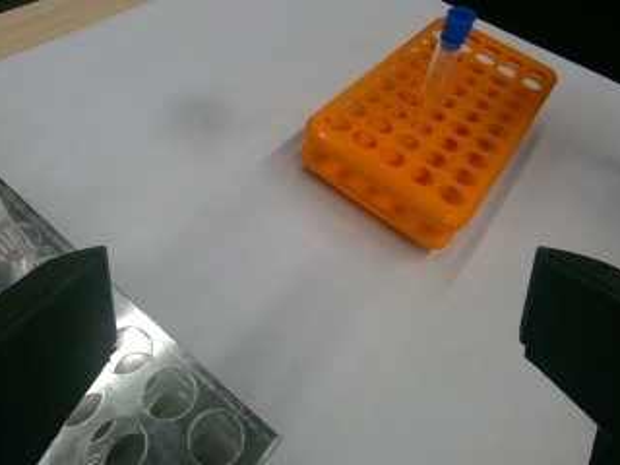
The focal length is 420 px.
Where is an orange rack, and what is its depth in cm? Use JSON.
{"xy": [413, 161], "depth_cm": 28.1}
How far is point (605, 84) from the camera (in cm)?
47.5
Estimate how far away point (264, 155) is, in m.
0.330
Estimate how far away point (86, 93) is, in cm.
33.9
